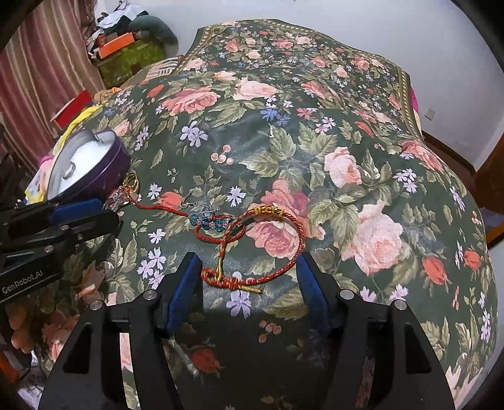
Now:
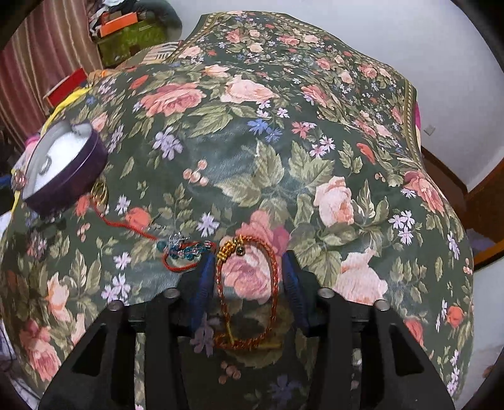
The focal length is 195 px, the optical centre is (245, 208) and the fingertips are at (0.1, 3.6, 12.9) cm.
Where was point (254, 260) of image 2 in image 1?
[279, 222]
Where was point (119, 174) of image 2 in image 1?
[149, 165]
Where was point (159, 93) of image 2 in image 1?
[178, 97]
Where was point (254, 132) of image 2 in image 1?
[266, 119]
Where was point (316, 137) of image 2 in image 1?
[318, 118]
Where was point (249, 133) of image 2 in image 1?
[262, 120]
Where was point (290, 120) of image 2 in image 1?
[295, 108]
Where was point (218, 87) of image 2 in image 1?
[229, 89]
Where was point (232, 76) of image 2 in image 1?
[240, 79]
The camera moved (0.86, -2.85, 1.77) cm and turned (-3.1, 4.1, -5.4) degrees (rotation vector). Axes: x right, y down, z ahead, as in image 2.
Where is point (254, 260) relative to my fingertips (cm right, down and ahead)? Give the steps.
Match in image 1: (279, 222)
Lens distortion: small
Corrected for the turn = (279, 222) rotated by (3.1, -4.1, 5.4) degrees = (264, 214)
Parallax in y = 214 − 260 = -46 px
Pixels from centre = 214 − 208 = 6 px
Depth = (focal length × move down − pixels from centre × move ahead) / parallax = (195 × (-2.85) − 6 × 1.77) / (-46) = (-555.75 − 10.62) / (-46) = -566.37 / (-46) = 12.3 cm
Right of the camera = (x − centre x) × depth / focal length = (254 − 245) × 12.3 / 195 = 0.6 cm
Down from the camera = (y − centre y) × depth / focal length = (260 − 208) × 12.3 / 195 = 3.3 cm
From the fingertips = (right, down, depth) − fingertips = (0.6, 3.3, 12.3) − (0.1, 3.6, 12.9) = (0.5, -0.3, -0.6) cm
Between the fingers? yes
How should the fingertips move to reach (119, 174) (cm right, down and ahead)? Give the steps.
Match in image 1: (149, 165)
Lens distortion: significant, but it mostly cancels in the depth
Corrected for the turn = (149, 165) rotated by (3.1, -4.1, 5.4) degrees = (135, 142)
Parallax in y = 142 − 174 = -32 px
Pixels from centre = 142 − 208 = -66 px
Depth = (focal length × move down − pixels from centre × move ahead) / parallax = (195 × (-2.85) − (-66) × 1.77) / (-32) = (-555.75 − (-116.82)) / (-32) = -438.93 / (-32) = 13.7 cm
Right of the camera ≈ -10.6 cm
Down from the camera ≈ -2.9 cm
From the fingertips = (right, down, depth) − fingertips = (-10.6, -2.9, 13.7) − (0.1, 3.6, 12.9) = (-10.7, -6.5, 0.8) cm
Between the fingers? no
